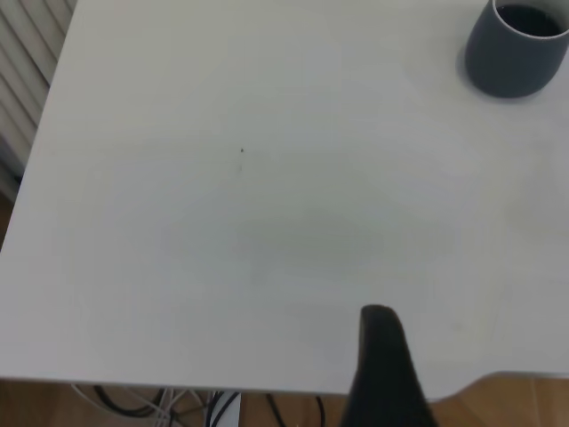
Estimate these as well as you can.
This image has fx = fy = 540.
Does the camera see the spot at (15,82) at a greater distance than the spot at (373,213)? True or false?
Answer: True.
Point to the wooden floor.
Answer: (524,401)
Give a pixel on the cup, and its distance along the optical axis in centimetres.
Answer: (515,55), 53 centimeters
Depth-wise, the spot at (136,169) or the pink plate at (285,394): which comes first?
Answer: No pink plate in view.
